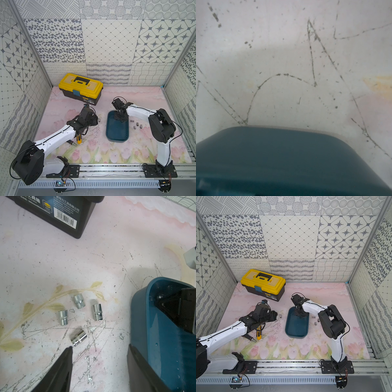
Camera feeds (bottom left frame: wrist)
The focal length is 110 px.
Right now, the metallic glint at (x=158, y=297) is 9 inches from the gripper tips.
